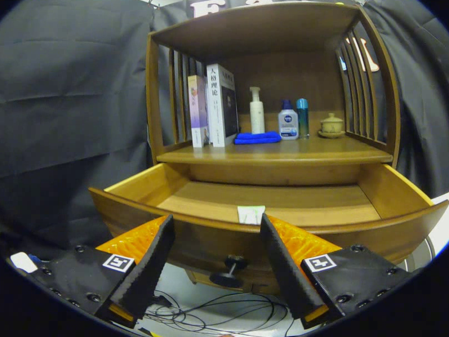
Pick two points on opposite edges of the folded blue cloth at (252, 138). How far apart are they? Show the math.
Physical size ≈ 13.8 cm
Edge pixels: (234, 139), (281, 137)
Size in pixels = √((281 − 234)² + (139 − 137)²) = 47 px
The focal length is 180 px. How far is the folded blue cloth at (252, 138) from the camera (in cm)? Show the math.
Distance = focal length × physical size ÷ size in pixels = 180 × 13.8 ÷ 47 = 52.9 cm
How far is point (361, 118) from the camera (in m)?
0.400
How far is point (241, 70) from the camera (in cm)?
65.0
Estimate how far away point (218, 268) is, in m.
0.178
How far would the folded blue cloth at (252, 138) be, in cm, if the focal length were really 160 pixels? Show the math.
Distance = focal length × physical size ÷ size in pixels = 160 × 13.8 ÷ 47 = 47.0 cm
